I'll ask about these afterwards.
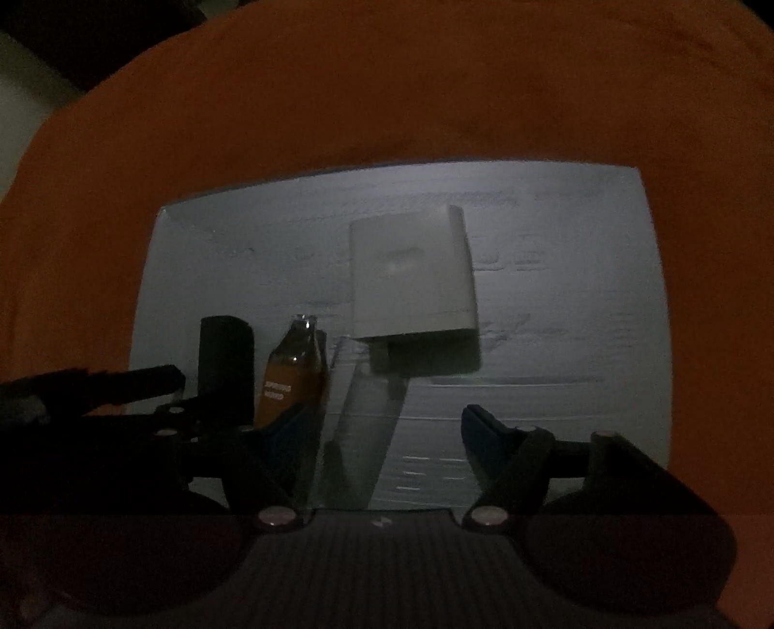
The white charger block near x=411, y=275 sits 0.149 m from the camera.
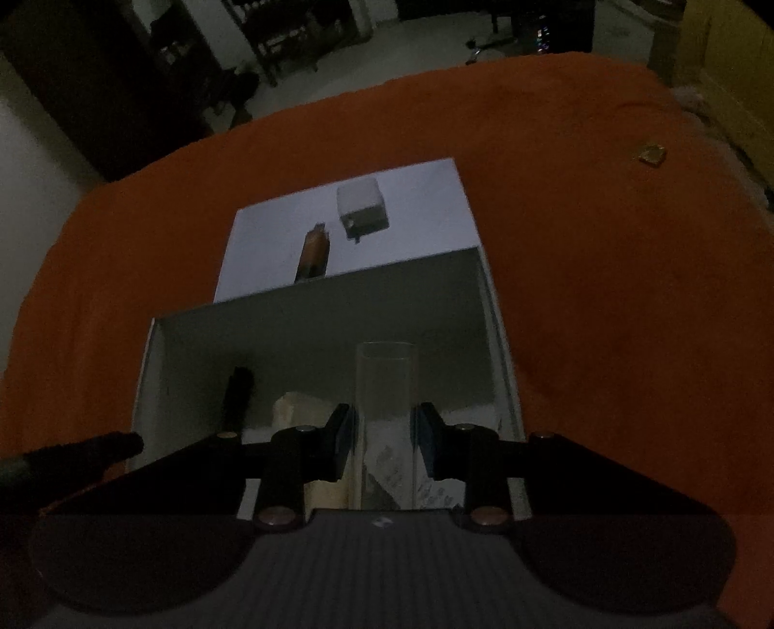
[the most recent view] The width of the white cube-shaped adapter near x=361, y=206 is 0.059 m.
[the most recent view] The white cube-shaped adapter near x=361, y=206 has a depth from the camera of 0.432 m.
